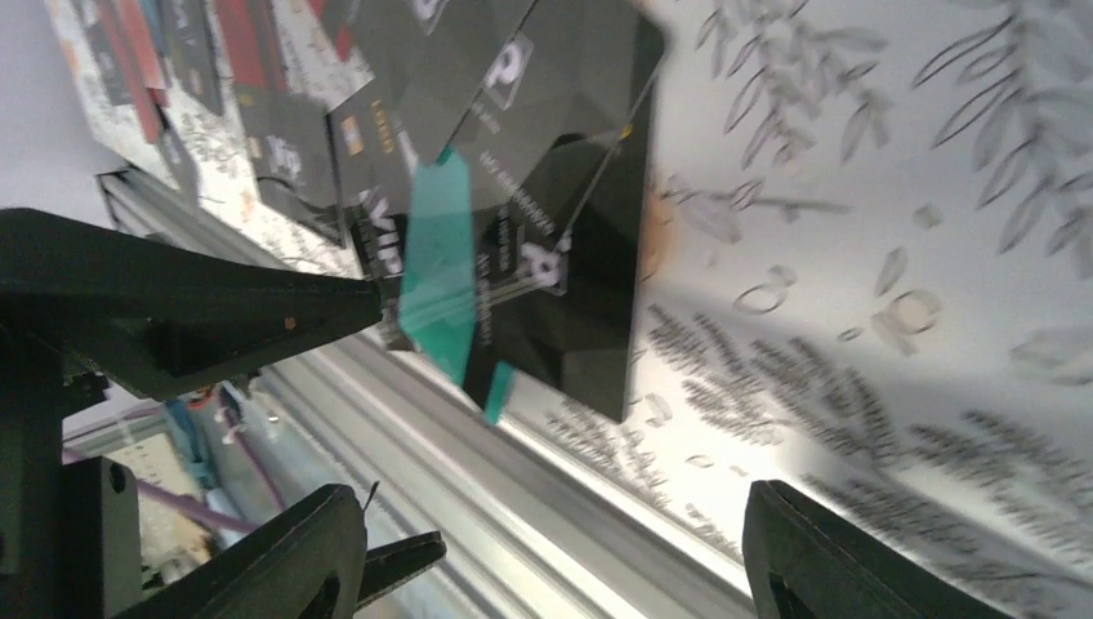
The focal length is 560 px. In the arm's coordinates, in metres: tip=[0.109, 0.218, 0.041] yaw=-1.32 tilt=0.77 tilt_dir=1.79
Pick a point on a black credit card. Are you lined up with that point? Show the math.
Black credit card: pixel (431, 41)
Going straight down, the gripper lands at: (682, 420)
Gap right in the picture: about -0.075 m
Gap up in the picture: about 0.076 m
Picture right, in the arm's axes = (cos(yaw), sin(yaw)) = (cos(-1.32), sin(-1.32)) = (0.248, -0.969)
Picture up, in the arm's axes = (-sin(yaw), cos(yaw)) = (0.969, 0.248)
Move = gap right * picture right + gap up * picture up = -0.075 * (0.248, -0.969) + 0.076 * (0.969, 0.248) = (0.055, 0.092) m
Target = tip + move = (0.109, 0.218) + (0.055, 0.092) = (0.164, 0.310) m
Distance to move = sqrt(0.055^2 + 0.092^2) = 0.107 m
Lined up (within 0.02 m)? 0.107 >= 0.02, so no
